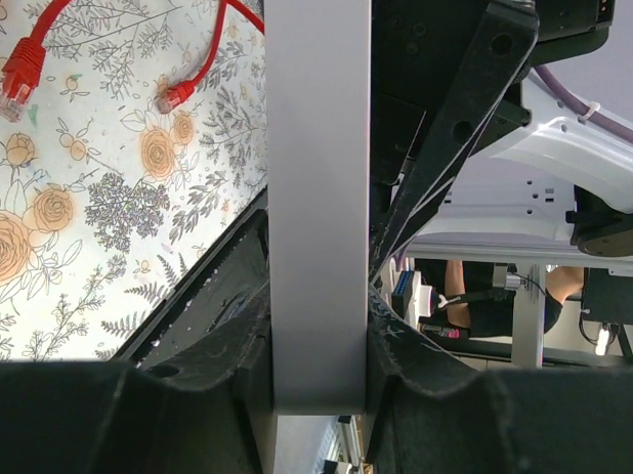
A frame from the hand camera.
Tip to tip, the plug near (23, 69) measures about 45 mm.
